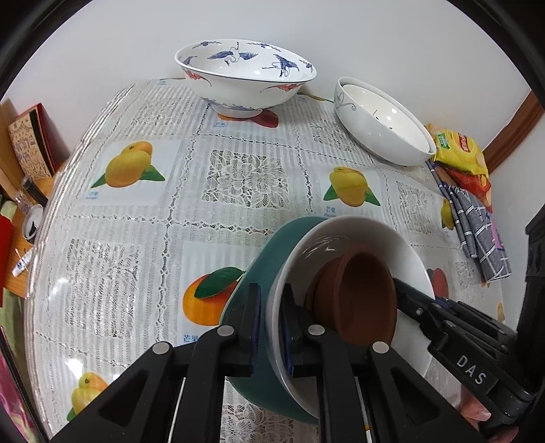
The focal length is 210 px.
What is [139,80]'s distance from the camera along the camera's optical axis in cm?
24.9

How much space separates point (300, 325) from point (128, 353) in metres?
0.14

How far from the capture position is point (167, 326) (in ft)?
0.44

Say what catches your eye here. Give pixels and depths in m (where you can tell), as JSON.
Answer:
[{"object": "folded checked cloth", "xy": [477, 225]}, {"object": "brown dish", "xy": [361, 293], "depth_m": 0.124}, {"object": "fruit-print lace cloth", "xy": [245, 181]}, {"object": "white bowl", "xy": [402, 245], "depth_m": 0.126}, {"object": "crane-patterned bowl", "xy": [245, 78], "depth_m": 0.155}, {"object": "teal plate", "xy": [273, 245], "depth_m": 0.131}]

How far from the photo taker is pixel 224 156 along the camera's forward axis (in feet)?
0.69

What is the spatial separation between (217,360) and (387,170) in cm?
31.6

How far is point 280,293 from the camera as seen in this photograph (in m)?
0.09

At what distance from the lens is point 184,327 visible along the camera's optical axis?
0.446 feet

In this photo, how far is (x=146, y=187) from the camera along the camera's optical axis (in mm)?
172

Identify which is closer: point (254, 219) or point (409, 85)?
point (254, 219)

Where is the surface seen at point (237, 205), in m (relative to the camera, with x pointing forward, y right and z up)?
(0.186, -0.028, 0.028)

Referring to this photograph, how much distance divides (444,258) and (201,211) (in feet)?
1.10

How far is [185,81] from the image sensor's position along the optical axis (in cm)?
26.3

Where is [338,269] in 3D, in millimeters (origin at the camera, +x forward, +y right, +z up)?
(95, 33, -15)

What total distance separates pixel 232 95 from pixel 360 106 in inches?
6.21

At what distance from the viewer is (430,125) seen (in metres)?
0.33

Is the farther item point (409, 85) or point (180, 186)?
point (409, 85)

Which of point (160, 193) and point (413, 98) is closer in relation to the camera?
point (160, 193)
